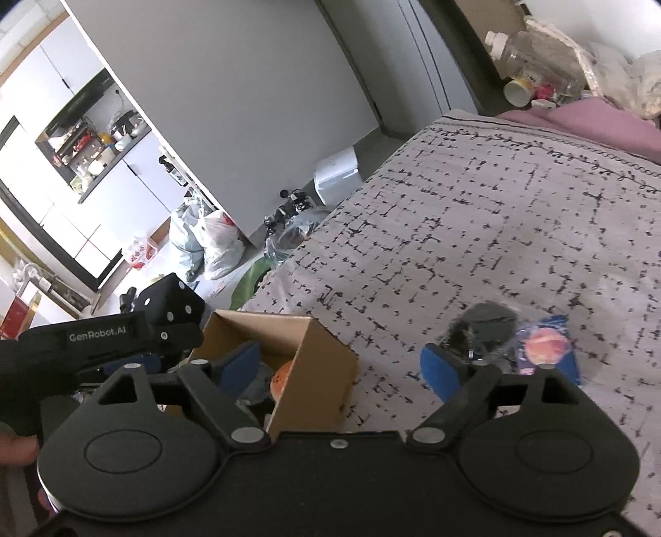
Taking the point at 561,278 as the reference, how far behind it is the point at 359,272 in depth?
Something like 13.4 cm.

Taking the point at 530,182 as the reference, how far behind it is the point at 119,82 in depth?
Something like 46.3 cm.

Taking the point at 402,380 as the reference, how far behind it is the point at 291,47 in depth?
Something like 79.2 cm.

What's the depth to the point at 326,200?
Roughly 125.2 cm.

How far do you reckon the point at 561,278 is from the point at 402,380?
Straight line: 18.7 cm.

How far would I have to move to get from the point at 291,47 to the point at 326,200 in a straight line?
Approximately 72.3 cm.

